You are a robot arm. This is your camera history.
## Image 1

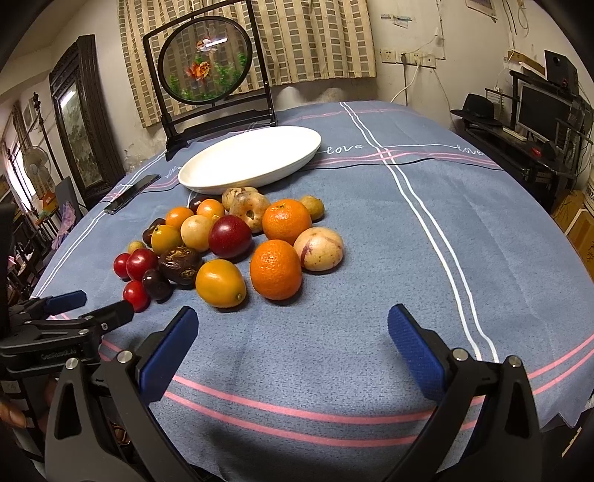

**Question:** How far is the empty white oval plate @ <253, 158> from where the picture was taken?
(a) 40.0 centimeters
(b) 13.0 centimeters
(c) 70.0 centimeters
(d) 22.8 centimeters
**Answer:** (a)

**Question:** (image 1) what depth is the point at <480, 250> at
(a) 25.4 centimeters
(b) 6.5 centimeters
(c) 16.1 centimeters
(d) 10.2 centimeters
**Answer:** (c)

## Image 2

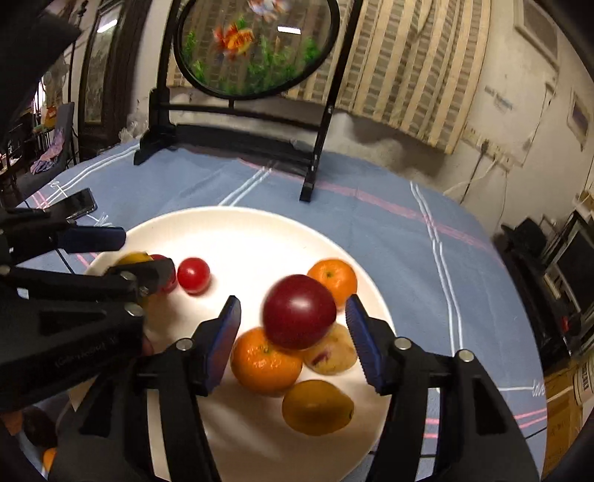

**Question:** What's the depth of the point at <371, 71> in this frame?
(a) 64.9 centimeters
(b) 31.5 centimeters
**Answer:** (a)

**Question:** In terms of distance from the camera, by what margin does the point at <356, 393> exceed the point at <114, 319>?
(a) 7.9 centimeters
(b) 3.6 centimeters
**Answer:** (a)

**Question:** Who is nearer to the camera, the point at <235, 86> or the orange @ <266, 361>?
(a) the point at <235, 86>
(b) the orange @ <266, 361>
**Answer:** (b)

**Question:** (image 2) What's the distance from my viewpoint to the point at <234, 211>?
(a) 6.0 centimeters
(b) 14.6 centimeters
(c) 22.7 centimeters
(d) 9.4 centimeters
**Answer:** (c)

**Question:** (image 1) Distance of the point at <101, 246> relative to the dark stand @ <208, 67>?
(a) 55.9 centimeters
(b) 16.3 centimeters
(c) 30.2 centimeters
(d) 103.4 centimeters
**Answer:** (a)

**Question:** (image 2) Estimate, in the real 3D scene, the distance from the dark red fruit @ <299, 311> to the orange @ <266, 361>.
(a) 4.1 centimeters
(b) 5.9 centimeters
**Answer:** (a)

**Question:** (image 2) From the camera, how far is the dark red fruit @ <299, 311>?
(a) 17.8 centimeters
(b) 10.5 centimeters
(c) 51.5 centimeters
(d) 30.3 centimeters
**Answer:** (b)

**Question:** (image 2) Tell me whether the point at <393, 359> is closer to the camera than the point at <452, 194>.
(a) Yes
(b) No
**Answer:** (a)

